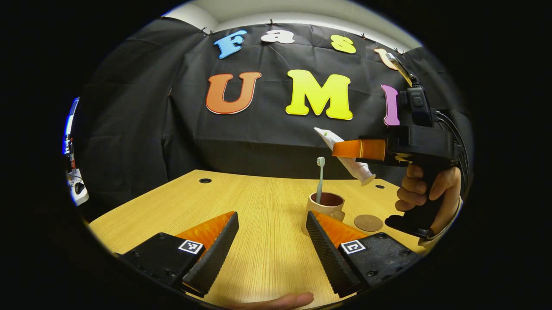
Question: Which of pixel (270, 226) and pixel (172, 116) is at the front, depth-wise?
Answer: Pixel (270, 226).

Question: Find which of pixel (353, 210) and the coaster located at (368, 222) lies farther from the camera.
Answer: Pixel (353, 210).

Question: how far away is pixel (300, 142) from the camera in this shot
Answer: About 615 mm.

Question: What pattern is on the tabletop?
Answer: light wood grain

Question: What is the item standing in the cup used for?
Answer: It is used for brushing teeth.

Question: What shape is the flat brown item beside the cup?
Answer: It is round, like a thin disc.

